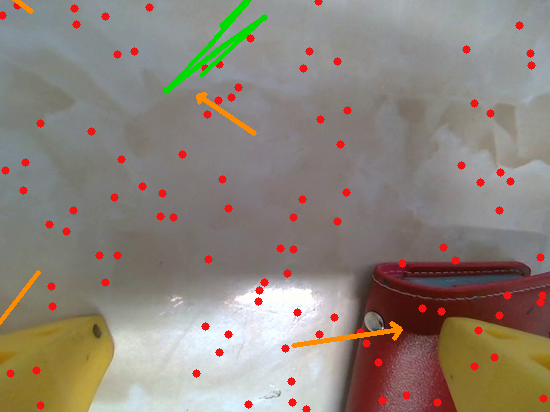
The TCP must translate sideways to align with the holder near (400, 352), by four centimetres right.
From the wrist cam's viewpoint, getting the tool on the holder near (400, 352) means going down.
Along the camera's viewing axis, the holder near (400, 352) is ten centimetres out.
